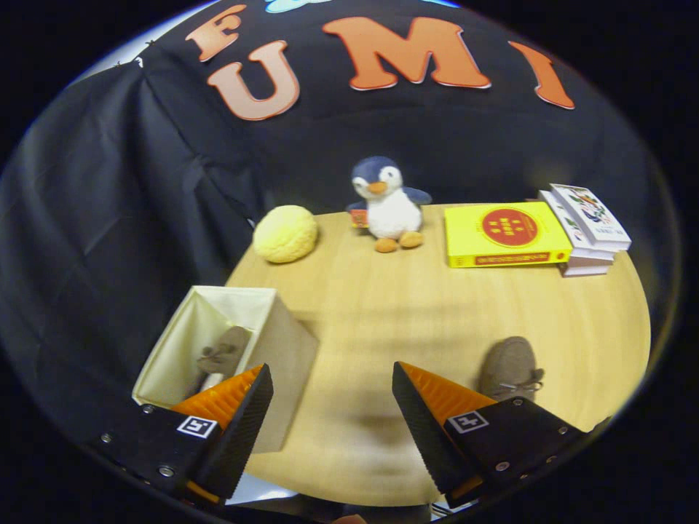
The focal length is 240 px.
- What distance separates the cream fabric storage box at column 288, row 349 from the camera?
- 305 millimetres
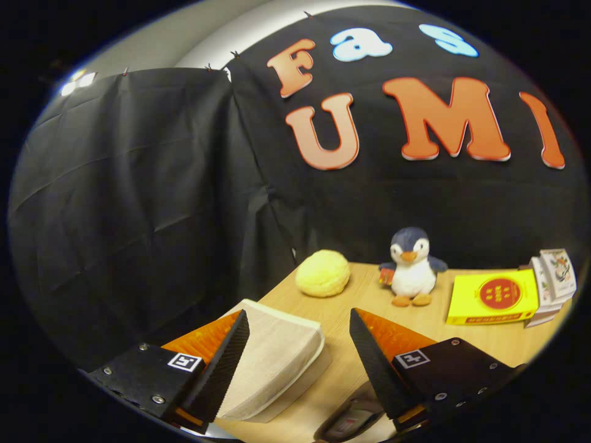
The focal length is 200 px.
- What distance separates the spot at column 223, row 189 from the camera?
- 955 millimetres
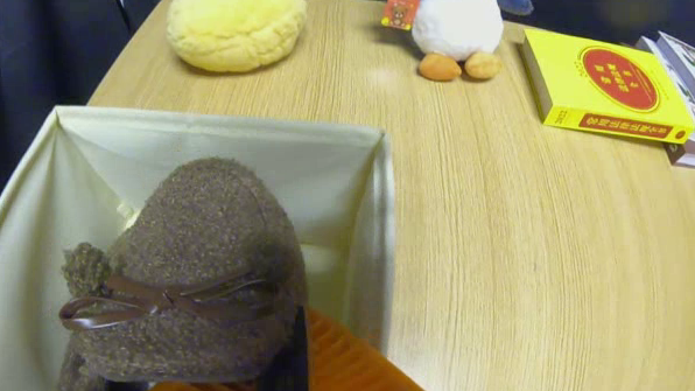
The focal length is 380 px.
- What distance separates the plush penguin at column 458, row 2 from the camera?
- 379 millimetres
